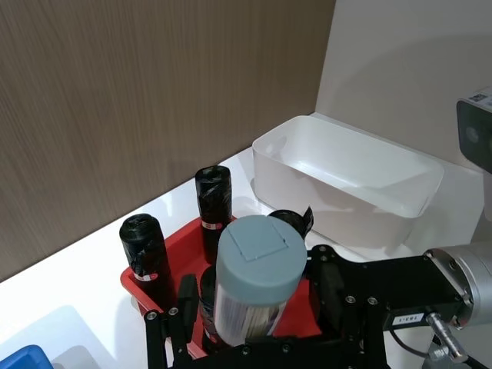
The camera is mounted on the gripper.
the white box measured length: 13 inches
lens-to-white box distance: 25 inches
